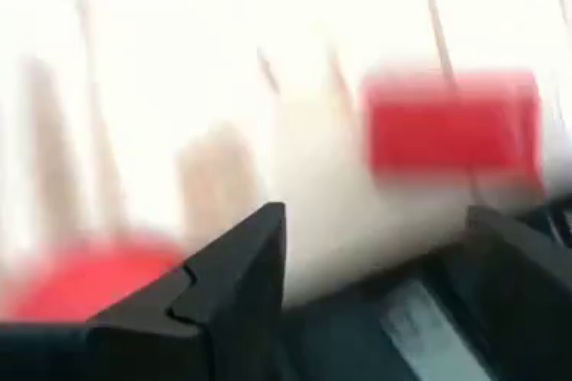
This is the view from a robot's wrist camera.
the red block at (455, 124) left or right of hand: right
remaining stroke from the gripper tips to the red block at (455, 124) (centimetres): 7.9
